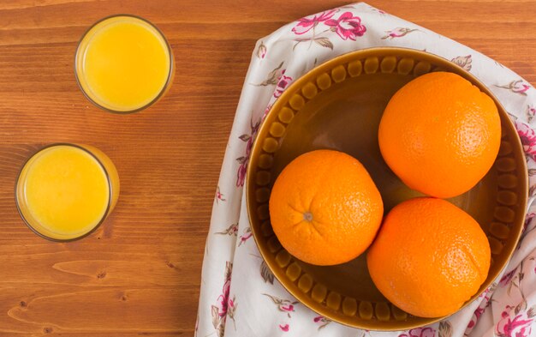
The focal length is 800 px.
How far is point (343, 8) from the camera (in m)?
0.570
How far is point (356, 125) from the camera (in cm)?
55.2
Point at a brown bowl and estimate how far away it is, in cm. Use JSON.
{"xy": [354, 133], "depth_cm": 55.1}
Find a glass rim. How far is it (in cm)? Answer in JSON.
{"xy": [161, 90], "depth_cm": 57.7}
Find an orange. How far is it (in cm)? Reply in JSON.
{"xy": [440, 134], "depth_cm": 48.0}
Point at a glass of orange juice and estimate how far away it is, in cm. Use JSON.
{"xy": [67, 190], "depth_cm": 60.1}
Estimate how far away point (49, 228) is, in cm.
60.0
